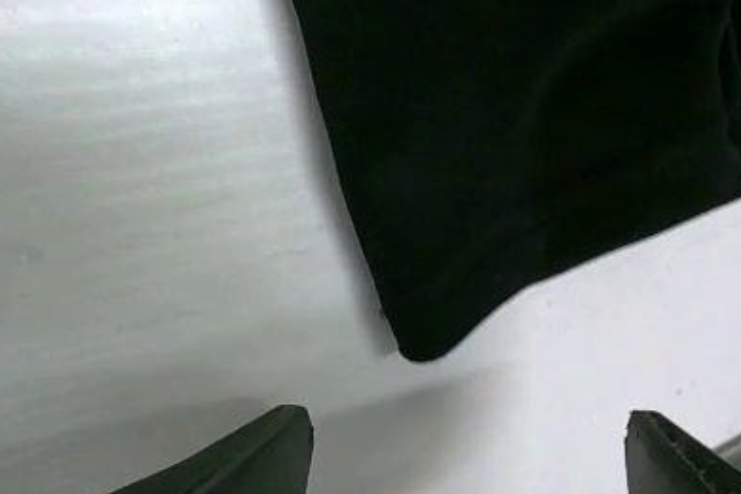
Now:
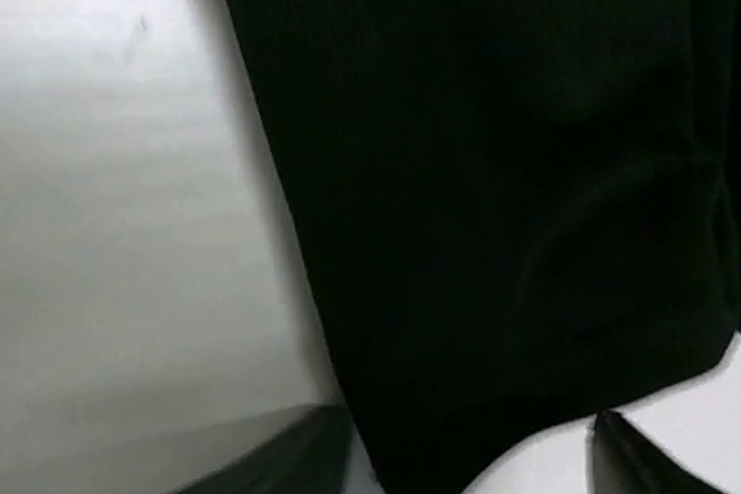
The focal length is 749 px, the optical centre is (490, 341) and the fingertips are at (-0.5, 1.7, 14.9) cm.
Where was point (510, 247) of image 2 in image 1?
[517, 84]
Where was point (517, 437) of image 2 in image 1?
[522, 283]
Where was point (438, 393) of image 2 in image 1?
[446, 233]
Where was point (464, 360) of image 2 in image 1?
[472, 200]
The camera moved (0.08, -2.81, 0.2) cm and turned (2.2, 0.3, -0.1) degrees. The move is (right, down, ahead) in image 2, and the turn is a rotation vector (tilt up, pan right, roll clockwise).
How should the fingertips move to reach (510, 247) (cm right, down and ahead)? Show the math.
Same point in image 1: (517, 84)
Lens distortion: small
With the camera's turn undone = (517, 84) rotated by (-2.2, -0.3, 0.1) degrees = (513, 116)
Shift in y = 116 - 247 = -131 px
Pixels from centre = 116 - 341 = -225 px
Depth = (focal length × move down - pixels from centre × move ahead) / shift = (749 × (-2.81) - (-225) × 0.2) / (-131) = (-2104.69 - (-45)) / (-131) = -2059.69 / (-131) = 15.7 cm
Right of the camera = (x - centre x) × depth / focal length = (510 - 490) × 15.7 / 749 = 0.4 cm
Down from the camera = (y - centre y) × depth / focal length = (247 - 341) × 15.7 / 749 = -2.0 cm
From the fingertips = (right, down, depth) - fingertips = (0.4, -2.0, 15.7) - (-0.5, 1.7, 14.9) = (0.9, -3.7, 0.8) cm
Would closing now pinch that exact spot? no
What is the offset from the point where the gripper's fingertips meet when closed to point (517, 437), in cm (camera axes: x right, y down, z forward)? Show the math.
Same point in image 1: (522, 283)
Lens distortion: small
With the camera's turn undone = (522, 283) rotated by (-2.2, -0.3, 0.1) degrees = (518, 312)
Shift in y = 312 - 437 = -125 px
Pixels from centre = 312 - 341 = -29 px
Depth = (focal length × move down - pixels from centre × move ahead) / shift = (749 × (-2.81) - (-29) × 0.2) / (-125) = (-2104.69 - (-5.8)) / (-125) = -2098.89 / (-125) = 16.8 cm
Right of the camera = (x - centre x) × depth / focal length = (517 - 490) × 16.8 / 749 = 0.6 cm
Down from the camera = (y - centre y) × depth / focal length = (437 - 341) × 16.8 / 749 = 2.2 cm
From the fingertips = (right, down, depth) - fingertips = (0.6, 2.2, 16.8) - (-0.5, 1.7, 14.9) = (1.1, 0.5, 1.9) cm
Would closing now pinch that exact spot? maybe
